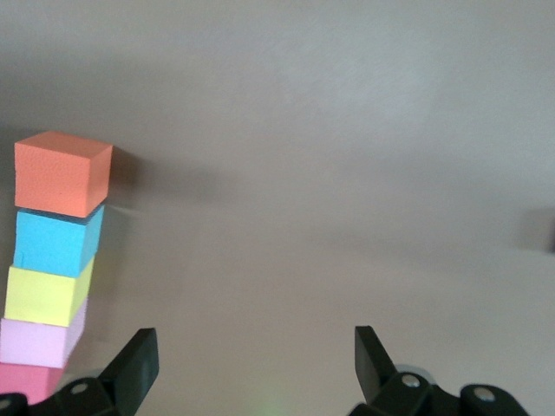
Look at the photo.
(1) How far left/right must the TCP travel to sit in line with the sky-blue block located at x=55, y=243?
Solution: Best guess: 8.0 in left.
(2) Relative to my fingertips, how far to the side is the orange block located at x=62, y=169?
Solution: For the orange block located at x=62, y=169: 7.0 in left.
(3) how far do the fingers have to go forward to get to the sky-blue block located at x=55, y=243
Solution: I'd say 6.3 in.
